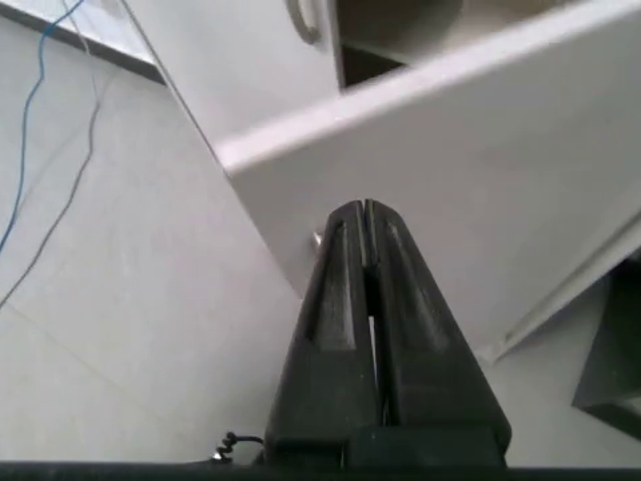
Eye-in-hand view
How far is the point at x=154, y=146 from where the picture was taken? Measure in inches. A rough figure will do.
around 49 in
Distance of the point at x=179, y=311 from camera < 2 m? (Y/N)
Y
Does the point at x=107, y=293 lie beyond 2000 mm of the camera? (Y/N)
N
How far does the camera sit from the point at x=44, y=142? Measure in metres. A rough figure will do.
around 1.36 m
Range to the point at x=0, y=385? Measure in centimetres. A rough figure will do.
around 102 cm
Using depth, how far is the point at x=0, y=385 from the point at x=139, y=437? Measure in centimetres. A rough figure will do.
around 38 cm
